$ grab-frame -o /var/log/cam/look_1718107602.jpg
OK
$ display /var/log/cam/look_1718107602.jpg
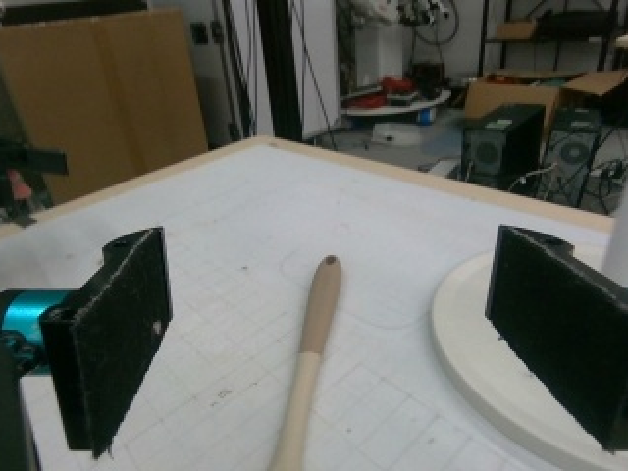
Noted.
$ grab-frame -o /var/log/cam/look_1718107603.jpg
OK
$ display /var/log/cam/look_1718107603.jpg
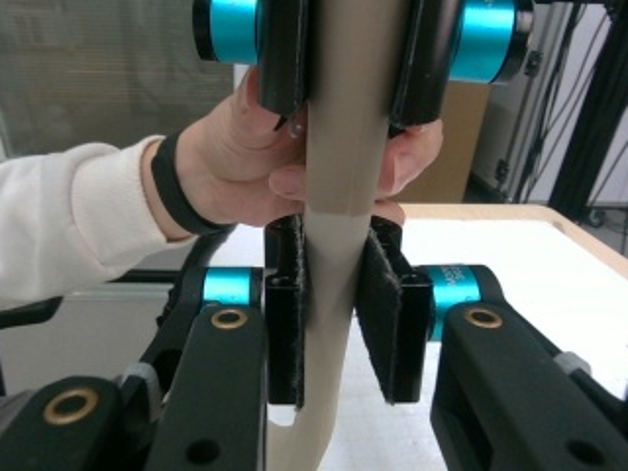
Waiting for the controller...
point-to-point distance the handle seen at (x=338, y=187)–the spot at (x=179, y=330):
4cm
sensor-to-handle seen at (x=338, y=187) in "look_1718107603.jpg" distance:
9cm
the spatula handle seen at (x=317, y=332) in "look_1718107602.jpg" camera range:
30cm
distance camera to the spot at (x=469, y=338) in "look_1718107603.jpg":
7cm
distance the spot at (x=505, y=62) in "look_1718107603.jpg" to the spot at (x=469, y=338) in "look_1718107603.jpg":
7cm
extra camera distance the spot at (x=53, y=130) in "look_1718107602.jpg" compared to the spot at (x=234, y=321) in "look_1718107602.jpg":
134cm
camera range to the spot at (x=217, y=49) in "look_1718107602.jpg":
214cm
